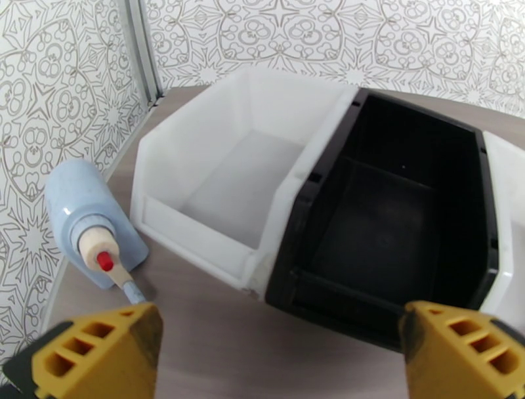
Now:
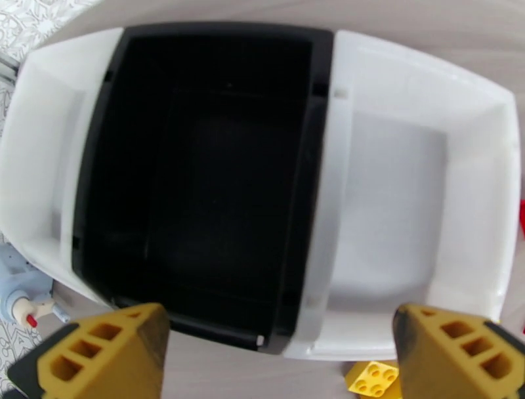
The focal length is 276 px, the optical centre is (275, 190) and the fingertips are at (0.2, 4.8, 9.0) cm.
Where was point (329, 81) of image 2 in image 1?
[489, 164]
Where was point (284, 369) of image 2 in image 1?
out of view
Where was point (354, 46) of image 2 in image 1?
[495, 141]
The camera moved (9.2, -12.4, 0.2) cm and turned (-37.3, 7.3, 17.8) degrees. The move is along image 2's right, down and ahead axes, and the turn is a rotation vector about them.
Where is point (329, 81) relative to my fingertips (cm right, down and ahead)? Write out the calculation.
In image 1: (489, 164)
Lens distortion: too large to triangulate
Depth: about 11.0 cm
Right of the camera: about 2.4 cm
Down from the camera: about -4.7 cm
From the fingertips = (right, down, depth) - fingertips = (2.4, -4.7, 11.0) - (0.2, 4.8, 9.0) = (2.2, -9.5, 2.0) cm
Between the fingers? no
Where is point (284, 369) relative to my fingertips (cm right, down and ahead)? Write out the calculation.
In image 1: out of view, so can't triangulate
Depth: about 17.8 cm
Right of the camera: about 0.7 cm
Down from the camera: about 13.8 cm
From the fingertips = (right, down, depth) - fingertips = (0.7, 13.8, 17.8) - (0.2, 4.8, 9.0) = (0.5, 9.0, 8.8) cm
Between the fingers? no
